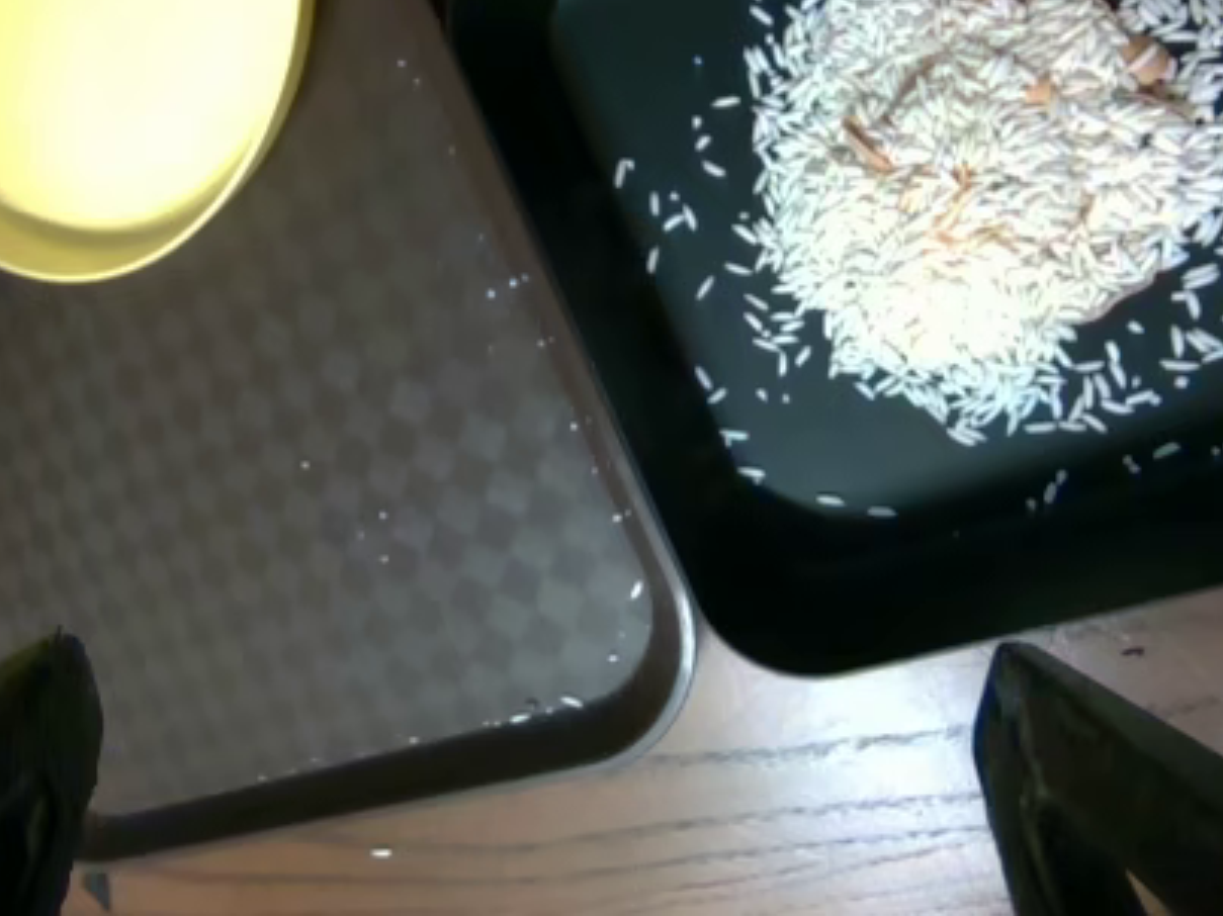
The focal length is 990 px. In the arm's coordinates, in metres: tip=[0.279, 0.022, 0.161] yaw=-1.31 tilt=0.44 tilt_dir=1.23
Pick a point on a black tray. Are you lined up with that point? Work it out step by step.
Black tray: pixel (599, 22)
Spot straight below the gripper: (772, 386)
Offset right in the image ≈ -0.047 m
Offset up in the image ≈ 0.091 m
Image right, in the arm's axes = (cos(yaw), sin(yaw)) = (cos(-1.31), sin(-1.31)) = (0.258, -0.966)
Image up, in the arm's axes = (-sin(yaw), cos(yaw)) = (0.966, 0.258)
Move = offset right · image right + offset up · image up = -0.047 · (0.258, -0.966) + 0.091 · (0.966, 0.258) = (0.076, 0.069) m
New position = tip + move = (0.279, 0.022) + (0.076, 0.069) = (0.355, 0.091) m
Length of the move = √(0.076² + 0.069²) = 0.103 m
Lined up (within 0.02 m)? 0.103 ≥ 0.02, so no
